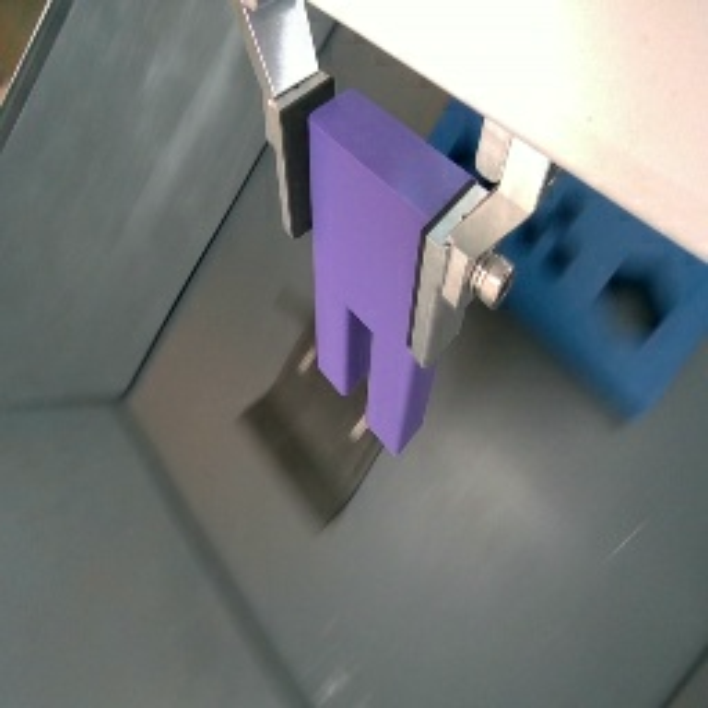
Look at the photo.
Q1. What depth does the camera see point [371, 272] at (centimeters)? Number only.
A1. 13.8

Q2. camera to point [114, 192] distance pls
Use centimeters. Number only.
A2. 46.5

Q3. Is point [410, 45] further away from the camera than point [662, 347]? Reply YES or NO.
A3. NO

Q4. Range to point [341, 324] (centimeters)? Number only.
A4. 17.4

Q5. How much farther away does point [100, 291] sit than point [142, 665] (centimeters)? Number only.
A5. 9.4

